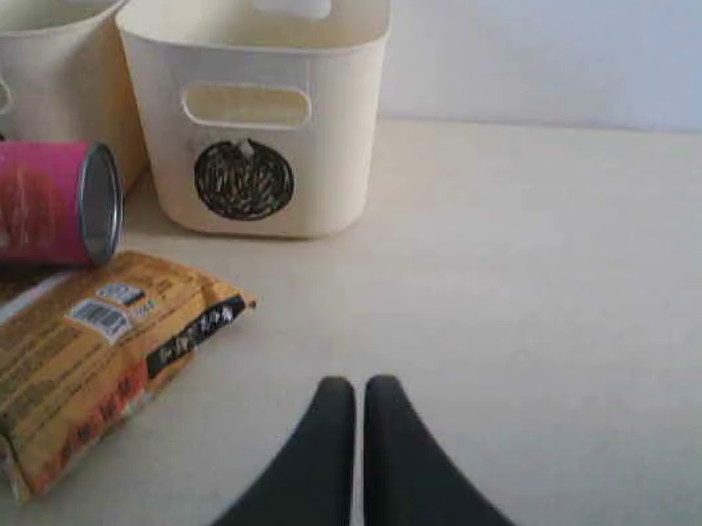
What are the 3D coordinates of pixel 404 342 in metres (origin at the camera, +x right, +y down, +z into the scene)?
(0.033, 0.049, 0.402)

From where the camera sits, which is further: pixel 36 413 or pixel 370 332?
pixel 370 332

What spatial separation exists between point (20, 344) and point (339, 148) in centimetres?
22.2

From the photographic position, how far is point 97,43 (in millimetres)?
429

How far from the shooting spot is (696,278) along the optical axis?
465 millimetres

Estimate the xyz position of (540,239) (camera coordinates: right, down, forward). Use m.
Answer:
(0.145, -0.018, 0.499)

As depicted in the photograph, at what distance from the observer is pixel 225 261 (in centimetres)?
46.3

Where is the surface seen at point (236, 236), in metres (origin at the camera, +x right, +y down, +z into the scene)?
(-0.085, -0.020, 0.488)

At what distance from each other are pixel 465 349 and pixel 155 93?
251 mm

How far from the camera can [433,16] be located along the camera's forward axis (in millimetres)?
612

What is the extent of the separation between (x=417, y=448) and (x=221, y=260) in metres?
0.39

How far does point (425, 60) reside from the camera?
63.7 cm

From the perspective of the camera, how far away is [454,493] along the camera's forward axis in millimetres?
80

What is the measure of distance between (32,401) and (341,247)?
0.24 m

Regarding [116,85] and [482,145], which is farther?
[482,145]

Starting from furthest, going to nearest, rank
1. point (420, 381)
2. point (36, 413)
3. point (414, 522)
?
point (420, 381) → point (36, 413) → point (414, 522)

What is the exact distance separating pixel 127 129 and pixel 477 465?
1.121 feet

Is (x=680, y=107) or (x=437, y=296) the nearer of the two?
(x=437, y=296)

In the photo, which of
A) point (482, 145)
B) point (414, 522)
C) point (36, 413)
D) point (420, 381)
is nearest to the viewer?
point (414, 522)

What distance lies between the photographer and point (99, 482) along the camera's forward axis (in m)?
0.32

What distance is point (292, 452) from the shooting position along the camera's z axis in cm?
8.9

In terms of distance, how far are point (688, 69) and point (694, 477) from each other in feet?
1.46

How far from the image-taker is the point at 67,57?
1.365 feet
